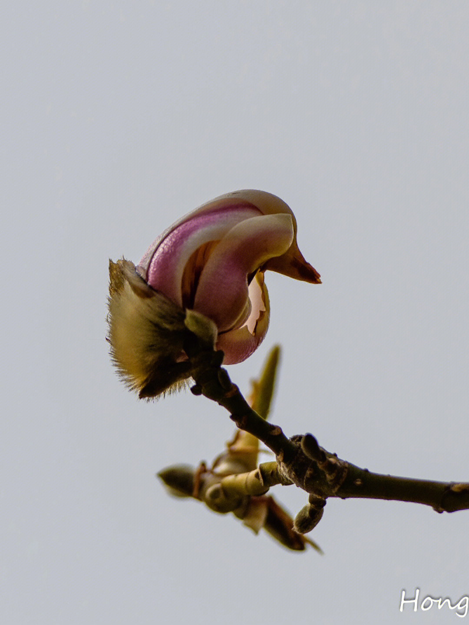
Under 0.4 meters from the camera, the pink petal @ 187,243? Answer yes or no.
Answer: Yes.
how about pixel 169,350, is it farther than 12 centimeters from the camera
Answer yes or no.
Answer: Yes.
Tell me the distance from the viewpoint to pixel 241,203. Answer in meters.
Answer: 0.271
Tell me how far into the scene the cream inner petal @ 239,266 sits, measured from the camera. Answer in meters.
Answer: 0.262
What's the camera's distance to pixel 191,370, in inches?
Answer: 10.4
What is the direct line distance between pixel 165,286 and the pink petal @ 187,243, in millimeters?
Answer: 13
